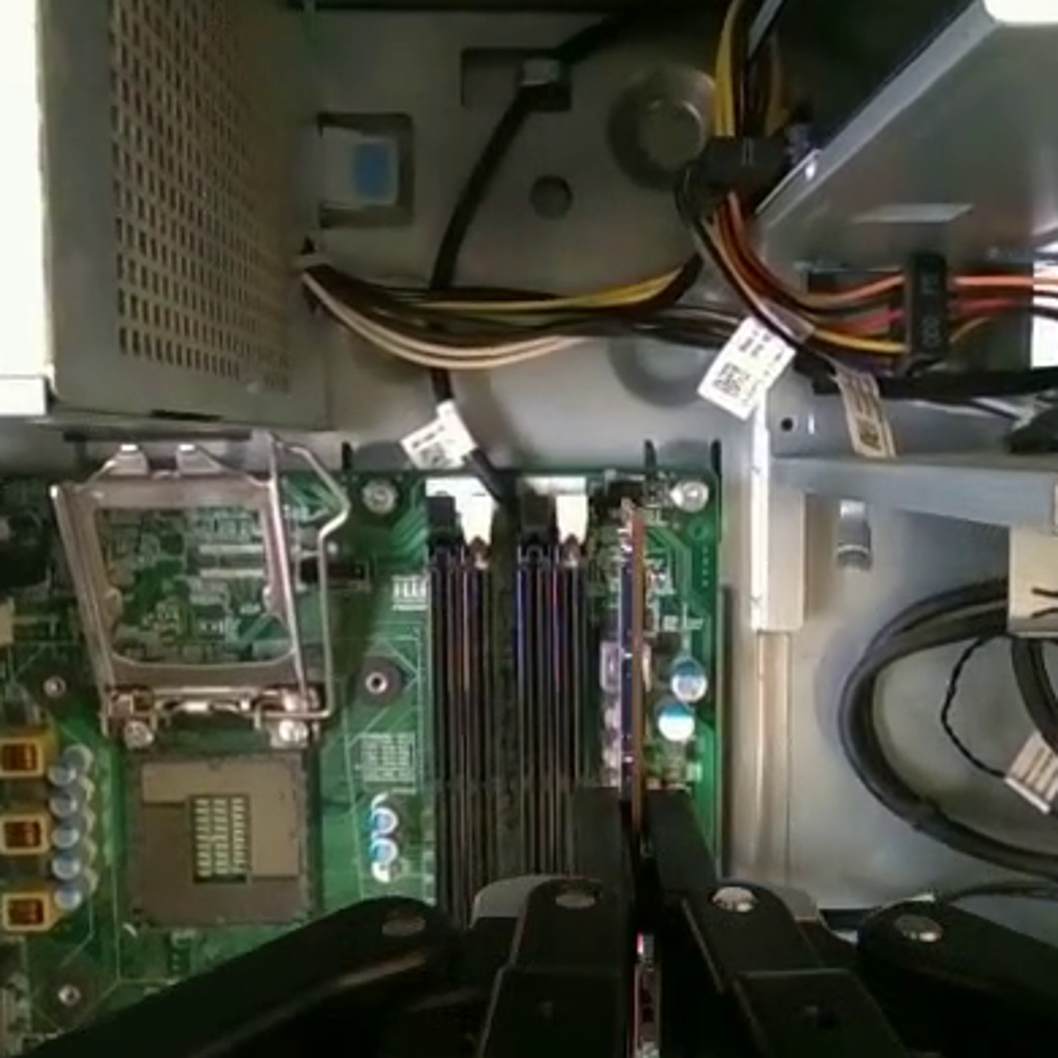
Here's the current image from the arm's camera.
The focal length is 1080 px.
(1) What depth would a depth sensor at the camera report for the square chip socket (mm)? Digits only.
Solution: 251
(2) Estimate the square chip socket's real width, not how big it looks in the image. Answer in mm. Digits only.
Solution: 40
